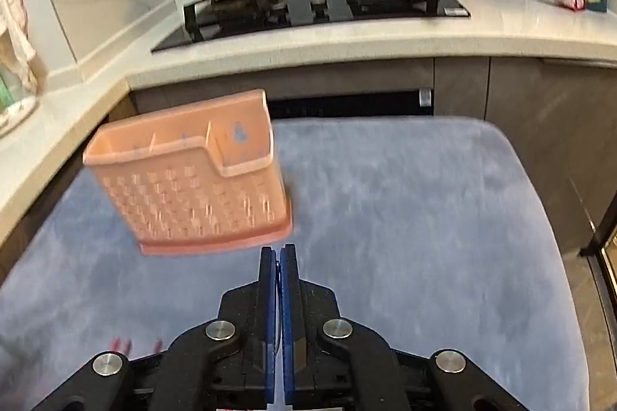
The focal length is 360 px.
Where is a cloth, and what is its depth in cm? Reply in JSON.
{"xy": [13, 47], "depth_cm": 72.7}
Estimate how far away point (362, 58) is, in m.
0.660
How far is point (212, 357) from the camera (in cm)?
6.9
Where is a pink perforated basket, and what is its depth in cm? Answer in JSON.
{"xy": [194, 181], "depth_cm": 33.2}
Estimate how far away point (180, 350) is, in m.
0.069
